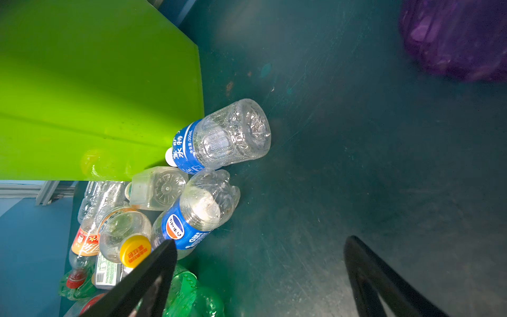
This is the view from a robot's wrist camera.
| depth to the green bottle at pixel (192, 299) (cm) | 21 |
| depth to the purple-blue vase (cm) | 11 |
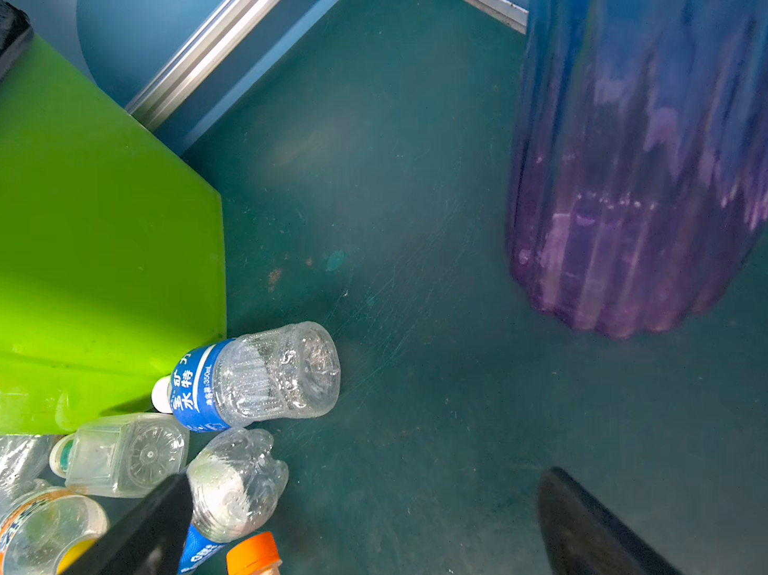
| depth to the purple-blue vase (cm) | 8 |
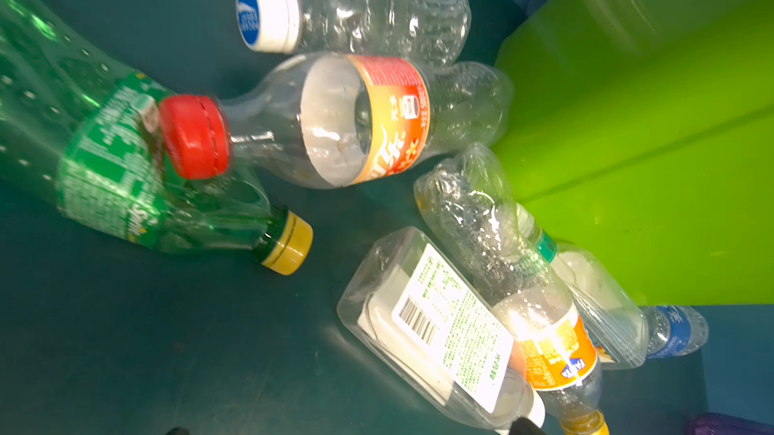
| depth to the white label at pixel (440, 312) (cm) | 18 |
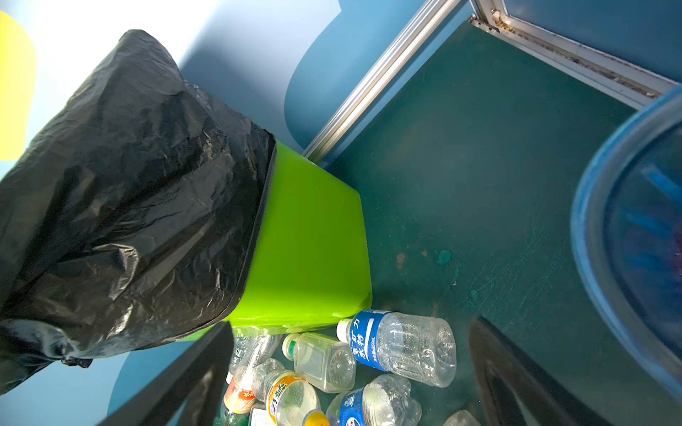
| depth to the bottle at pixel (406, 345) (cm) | 26 |
